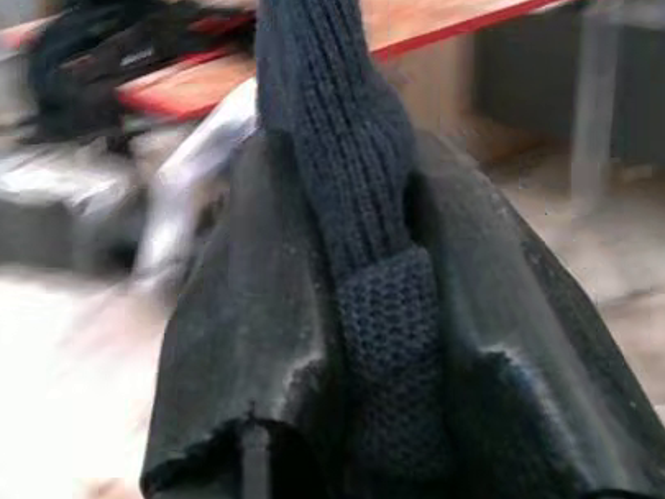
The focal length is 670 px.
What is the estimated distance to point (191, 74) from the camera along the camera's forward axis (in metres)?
0.88

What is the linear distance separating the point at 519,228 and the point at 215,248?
31mm

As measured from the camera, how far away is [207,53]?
3.032 feet

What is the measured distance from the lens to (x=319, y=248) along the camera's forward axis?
0.06 meters

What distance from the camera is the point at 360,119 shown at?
0.216 ft

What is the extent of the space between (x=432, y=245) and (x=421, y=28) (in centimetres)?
93.8

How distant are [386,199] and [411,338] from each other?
0.01 meters

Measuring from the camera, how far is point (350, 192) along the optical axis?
0.06 metres

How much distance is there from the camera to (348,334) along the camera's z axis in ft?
0.20

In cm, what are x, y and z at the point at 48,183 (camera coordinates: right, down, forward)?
(-12.4, -2.9, 27.8)

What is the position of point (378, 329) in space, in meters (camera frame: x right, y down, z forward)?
(0.004, 0.007, 0.061)

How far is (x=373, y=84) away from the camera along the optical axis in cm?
6.8

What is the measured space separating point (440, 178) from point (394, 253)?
0.035 ft

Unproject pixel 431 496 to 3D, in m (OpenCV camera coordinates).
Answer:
(0.010, 0.024, 0.067)

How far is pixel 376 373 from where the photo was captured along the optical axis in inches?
2.42

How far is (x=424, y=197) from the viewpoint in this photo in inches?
2.63

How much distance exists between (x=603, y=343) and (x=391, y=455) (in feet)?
0.07
